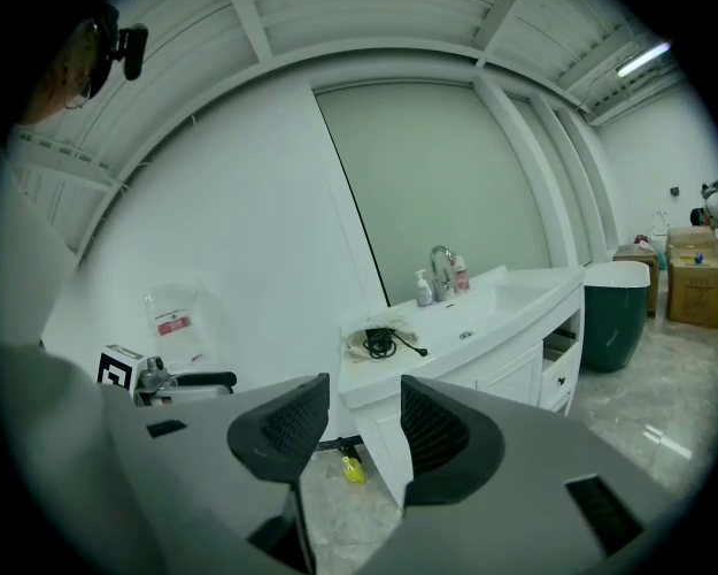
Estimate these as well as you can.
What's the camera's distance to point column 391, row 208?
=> 100.2 cm, roughly.
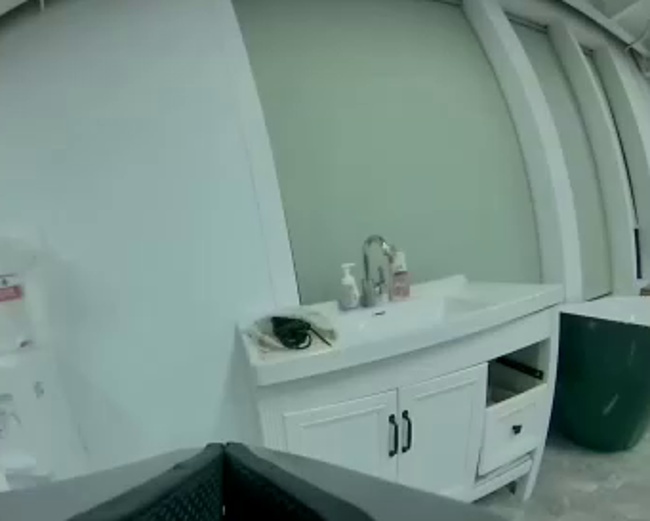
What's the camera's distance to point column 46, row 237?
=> 82.1 cm, roughly.
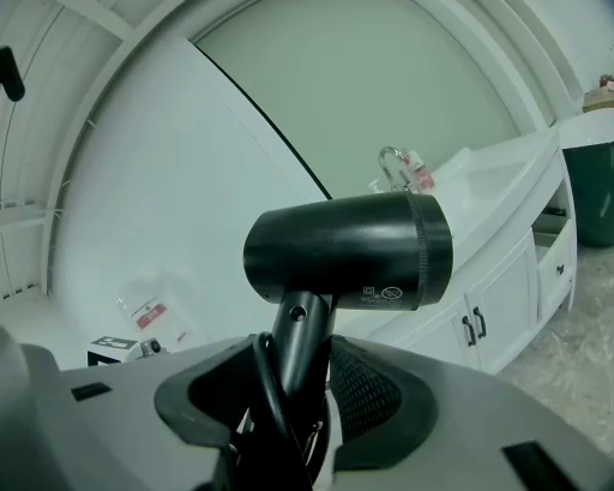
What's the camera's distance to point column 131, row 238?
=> 88.3 cm, roughly.
